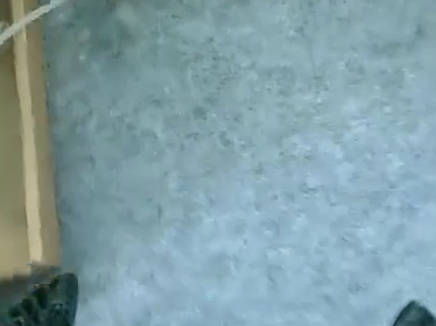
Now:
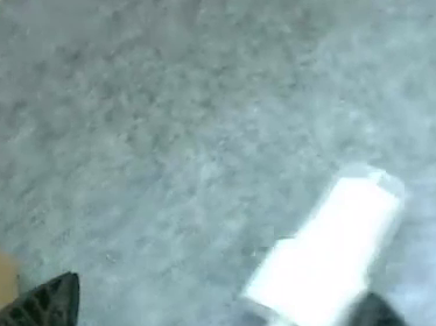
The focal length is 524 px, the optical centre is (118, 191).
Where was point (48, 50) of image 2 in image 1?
out of view
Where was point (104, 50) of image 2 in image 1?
out of view
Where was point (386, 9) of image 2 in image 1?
out of view
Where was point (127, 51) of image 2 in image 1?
out of view
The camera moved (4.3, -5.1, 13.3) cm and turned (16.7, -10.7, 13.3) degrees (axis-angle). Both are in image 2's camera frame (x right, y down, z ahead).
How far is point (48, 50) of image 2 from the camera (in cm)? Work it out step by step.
Same point in image 1: out of view, so can't triangulate
Depth by eye ≈ 20.0 cm
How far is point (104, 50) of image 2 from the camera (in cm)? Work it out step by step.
Same point in image 1: out of view, so can't triangulate
Depth by eye ≈ 18.9 cm
